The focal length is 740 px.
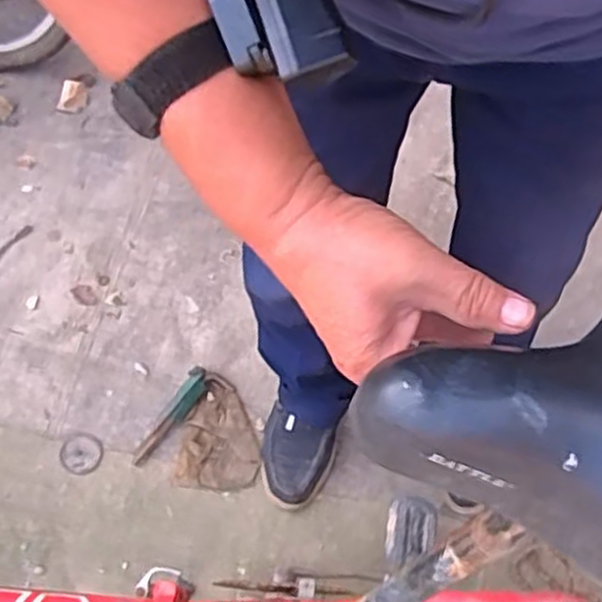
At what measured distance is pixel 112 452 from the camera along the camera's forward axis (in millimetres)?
1059

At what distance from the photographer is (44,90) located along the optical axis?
4.411ft

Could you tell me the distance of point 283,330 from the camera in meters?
0.813

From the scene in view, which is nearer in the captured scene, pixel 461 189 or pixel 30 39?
pixel 461 189

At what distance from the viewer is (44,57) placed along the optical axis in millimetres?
1345

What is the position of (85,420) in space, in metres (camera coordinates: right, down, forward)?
(-0.313, 0.177, 1.083)

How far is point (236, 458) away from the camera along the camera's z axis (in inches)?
41.22

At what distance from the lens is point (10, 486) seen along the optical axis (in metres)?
1.040

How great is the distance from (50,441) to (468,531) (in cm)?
79.9

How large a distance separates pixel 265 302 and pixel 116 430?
1.387ft

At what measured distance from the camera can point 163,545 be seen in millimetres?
987

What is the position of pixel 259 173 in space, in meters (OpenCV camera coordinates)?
(-0.018, -0.055, 0.329)

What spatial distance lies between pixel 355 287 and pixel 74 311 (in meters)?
0.902

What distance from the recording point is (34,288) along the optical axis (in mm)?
1154

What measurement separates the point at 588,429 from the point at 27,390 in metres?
0.969

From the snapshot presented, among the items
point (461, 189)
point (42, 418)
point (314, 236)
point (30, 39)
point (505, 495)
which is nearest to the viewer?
point (505, 495)

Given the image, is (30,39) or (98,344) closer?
(98,344)

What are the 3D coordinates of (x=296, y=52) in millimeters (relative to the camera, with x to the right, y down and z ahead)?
(-2, -99, 309)

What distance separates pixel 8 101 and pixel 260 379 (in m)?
0.673

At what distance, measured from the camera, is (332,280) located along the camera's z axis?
0.333m

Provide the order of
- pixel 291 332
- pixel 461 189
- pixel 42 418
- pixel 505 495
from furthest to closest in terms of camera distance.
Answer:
pixel 42 418 > pixel 291 332 > pixel 461 189 > pixel 505 495

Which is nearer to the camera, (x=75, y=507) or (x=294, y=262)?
(x=294, y=262)

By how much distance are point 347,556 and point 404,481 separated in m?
0.134
